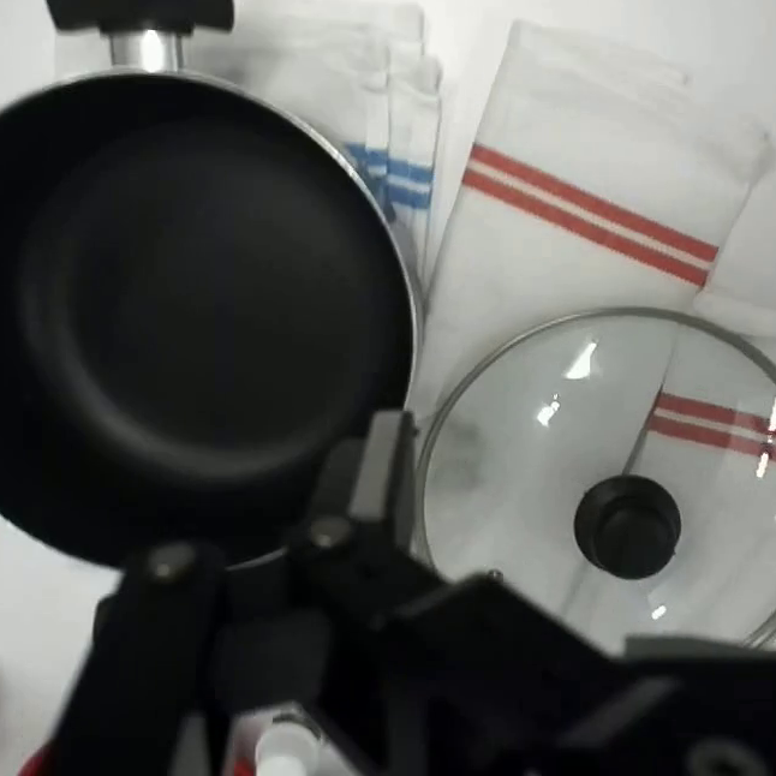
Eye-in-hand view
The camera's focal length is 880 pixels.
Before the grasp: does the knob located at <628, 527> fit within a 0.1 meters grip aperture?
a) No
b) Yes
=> b
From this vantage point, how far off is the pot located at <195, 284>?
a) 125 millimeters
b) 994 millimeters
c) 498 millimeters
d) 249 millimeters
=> c
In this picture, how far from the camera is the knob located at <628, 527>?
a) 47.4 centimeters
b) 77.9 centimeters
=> a
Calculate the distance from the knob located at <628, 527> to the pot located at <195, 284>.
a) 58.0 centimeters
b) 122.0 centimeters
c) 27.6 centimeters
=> c
